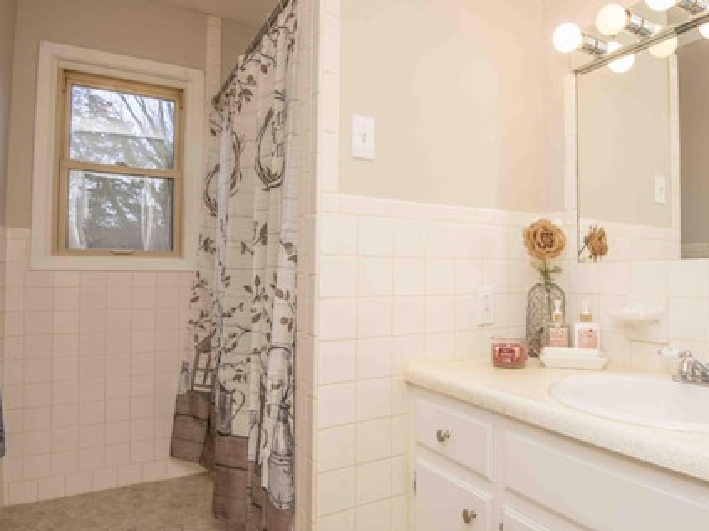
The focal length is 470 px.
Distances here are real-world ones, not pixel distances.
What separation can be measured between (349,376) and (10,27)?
2.38 meters

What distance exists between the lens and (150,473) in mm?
2666

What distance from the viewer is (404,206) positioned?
1.36 m

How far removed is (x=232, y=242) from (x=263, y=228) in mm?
403

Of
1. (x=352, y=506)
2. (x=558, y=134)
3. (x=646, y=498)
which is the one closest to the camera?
(x=646, y=498)

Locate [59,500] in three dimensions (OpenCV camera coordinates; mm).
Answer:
(-1431, 1154, 2472)

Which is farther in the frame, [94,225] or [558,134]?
[94,225]

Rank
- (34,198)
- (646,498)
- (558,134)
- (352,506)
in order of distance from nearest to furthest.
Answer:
1. (646,498)
2. (352,506)
3. (558,134)
4. (34,198)

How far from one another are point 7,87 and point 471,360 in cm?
243

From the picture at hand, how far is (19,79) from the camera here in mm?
2490

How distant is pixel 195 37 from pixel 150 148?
0.70m

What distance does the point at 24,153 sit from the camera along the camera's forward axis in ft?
8.21

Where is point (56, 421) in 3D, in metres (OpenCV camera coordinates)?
(-1.47, 0.78, 2.51)

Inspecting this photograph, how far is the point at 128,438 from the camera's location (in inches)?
104

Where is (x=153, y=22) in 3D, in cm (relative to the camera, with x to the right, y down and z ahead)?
(-110, -136, 274)

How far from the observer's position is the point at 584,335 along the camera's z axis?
1.34 m

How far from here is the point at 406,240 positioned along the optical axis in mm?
1360

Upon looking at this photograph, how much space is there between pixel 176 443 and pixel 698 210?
2592 millimetres

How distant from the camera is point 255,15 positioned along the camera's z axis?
284 cm

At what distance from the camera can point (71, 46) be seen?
101 inches

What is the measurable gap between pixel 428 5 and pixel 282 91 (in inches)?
22.0

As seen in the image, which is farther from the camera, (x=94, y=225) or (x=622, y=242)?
(x=94, y=225)

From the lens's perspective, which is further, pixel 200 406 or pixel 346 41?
pixel 200 406
